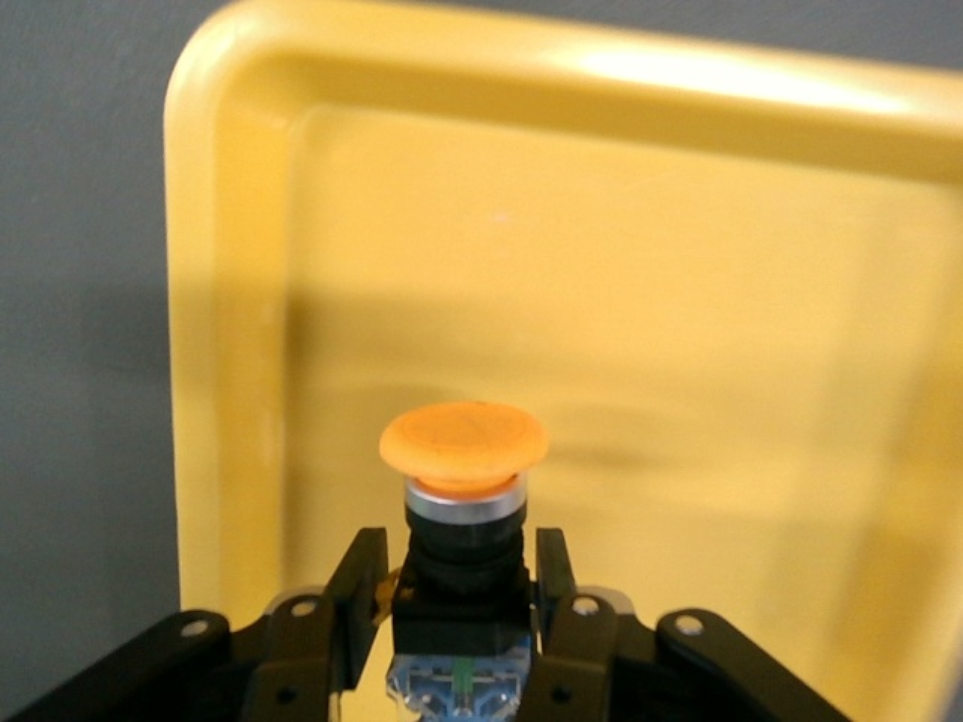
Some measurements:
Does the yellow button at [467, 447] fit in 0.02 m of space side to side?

nope

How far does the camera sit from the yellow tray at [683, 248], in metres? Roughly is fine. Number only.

0.19

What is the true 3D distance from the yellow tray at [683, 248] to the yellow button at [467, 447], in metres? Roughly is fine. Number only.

0.10

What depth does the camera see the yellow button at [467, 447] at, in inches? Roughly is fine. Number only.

5

